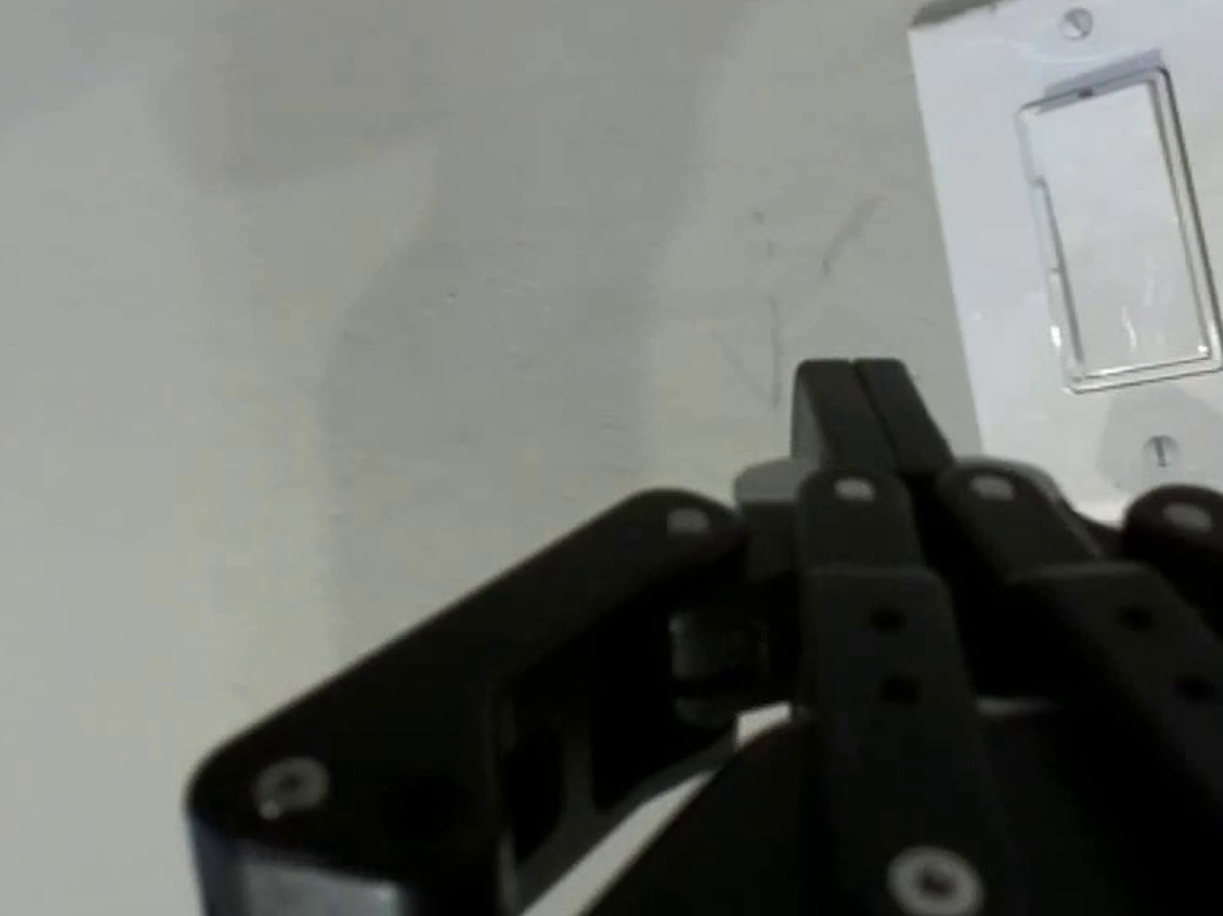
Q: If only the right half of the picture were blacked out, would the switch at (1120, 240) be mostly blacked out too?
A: yes
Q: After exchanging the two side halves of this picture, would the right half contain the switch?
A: no
